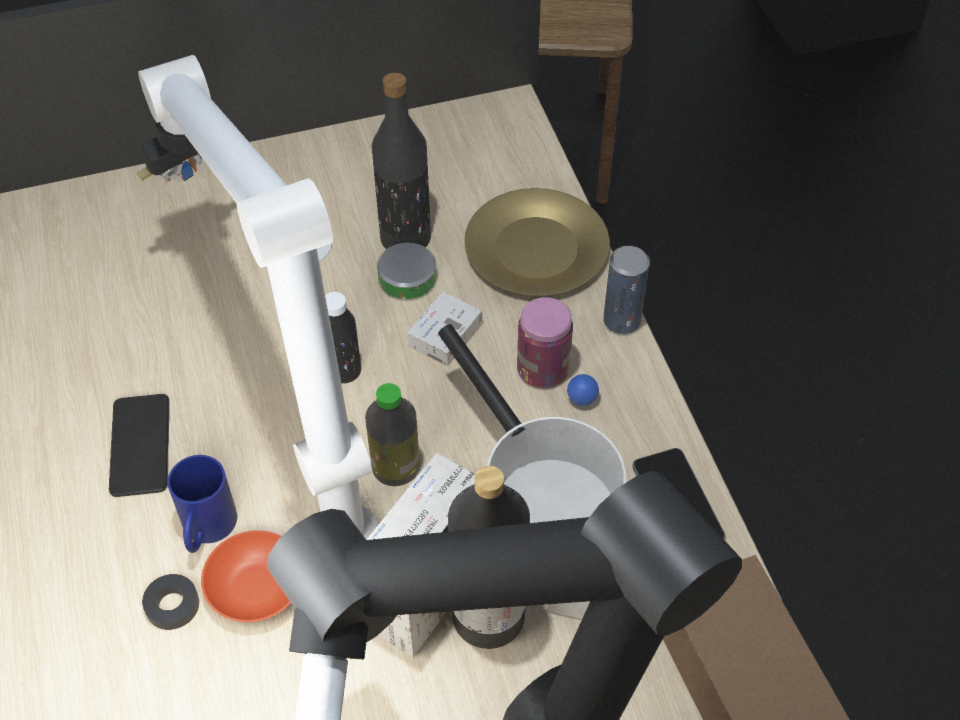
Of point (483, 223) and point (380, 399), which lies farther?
point (483, 223)

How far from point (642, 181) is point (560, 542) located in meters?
2.082

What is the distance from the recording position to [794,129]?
3.196m

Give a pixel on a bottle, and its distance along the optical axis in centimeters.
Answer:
(344, 337), 171.1 centimeters

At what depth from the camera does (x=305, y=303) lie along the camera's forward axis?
4.119 ft

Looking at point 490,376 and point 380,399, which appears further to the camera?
point 490,376

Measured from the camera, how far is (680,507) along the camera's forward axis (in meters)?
1.087

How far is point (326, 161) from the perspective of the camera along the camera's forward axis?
2048 mm

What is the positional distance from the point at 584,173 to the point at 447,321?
54.43 inches

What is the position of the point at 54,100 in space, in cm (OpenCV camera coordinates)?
(-61.9, -37.8, 190.5)

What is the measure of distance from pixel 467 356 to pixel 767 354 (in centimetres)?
127.4

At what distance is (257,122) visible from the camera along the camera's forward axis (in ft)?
6.722

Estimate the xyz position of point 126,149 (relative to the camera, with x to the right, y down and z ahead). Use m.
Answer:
(-0.544, -0.324, 2.014)

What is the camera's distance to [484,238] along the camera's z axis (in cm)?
193.5

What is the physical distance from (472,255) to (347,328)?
0.279 m

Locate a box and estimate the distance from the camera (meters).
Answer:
(439, 317), 1.818 meters

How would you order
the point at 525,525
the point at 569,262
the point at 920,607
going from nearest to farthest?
the point at 525,525 < the point at 569,262 < the point at 920,607

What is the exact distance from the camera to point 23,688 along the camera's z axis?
1.525 meters

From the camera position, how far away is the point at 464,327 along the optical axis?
1807 millimetres
